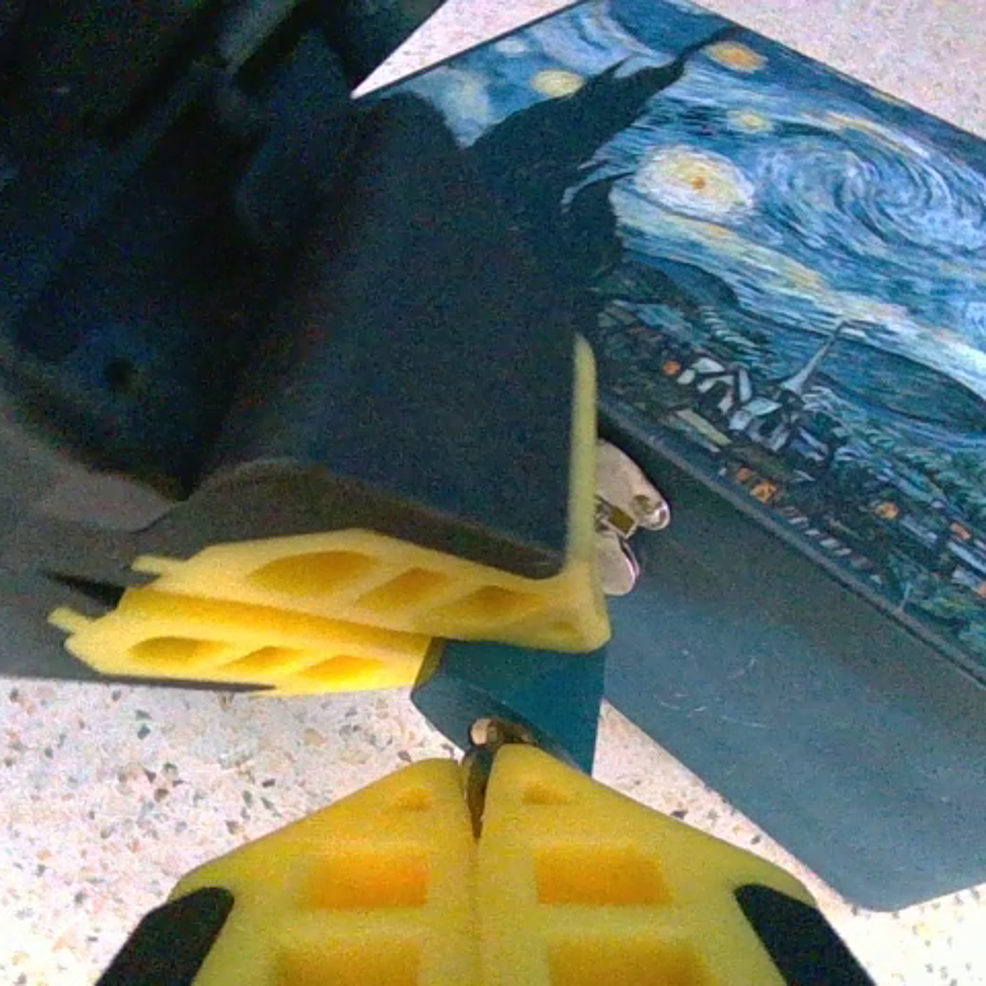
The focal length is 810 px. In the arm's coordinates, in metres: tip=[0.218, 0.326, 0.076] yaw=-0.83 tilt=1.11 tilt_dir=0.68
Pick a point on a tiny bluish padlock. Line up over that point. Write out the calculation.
Tiny bluish padlock: at (489, 732)
Where the gripper would land: (479, 799)
Gap right in the image ≈ 0.001 m
Gap up in the image ≈ 0.010 m
Image right, in the arm's axes = (cos(yaw), sin(yaw)) = (cos(-0.83), sin(-0.83)) = (0.675, -0.738)
Image up, in the arm's axes = (-sin(yaw), cos(yaw)) = (0.738, 0.675)
Move = gap right · image right + gap up · image up = 0.001 · (0.675, -0.738) + 0.010 · (0.738, 0.675) = (0.008, 0.006) m
New position = tip + move = (0.218, 0.326) + (0.008, 0.006) = (0.226, 0.332) m
Length of the move = √(0.008² + 0.006²) = 0.010 m
Lined up to begin with (within 0.02 m)? 0.010 < 0.02, so yes
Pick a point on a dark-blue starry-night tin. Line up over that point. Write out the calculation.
Dark-blue starry-night tin: at (876, 331)
Where the gripper would land: (479, 799)
Gap right in the image ≈ 0.064 m
Gap up in the image ≈ 0.073 m
Image right, in the arm's axes = (cos(yaw), sin(yaw)) = (cos(-0.83), sin(-0.83)) = (0.675, -0.738)
Image up, in the arm's axes = (-sin(yaw), cos(yaw)) = (0.738, 0.675)
Move = gap right · image right + gap up · image up = 0.064 · (0.675, -0.738) + 0.073 · (0.738, 0.675) = (0.097, 0.002) m
New position = tip + move = (0.218, 0.326) + (0.097, 0.002) = (0.315, 0.328) m
Length of the move = √(0.097² + 0.002²) = 0.097 m
Lined up to begin with (within 0.02 m)? 0.097 ≥ 0.02, so no
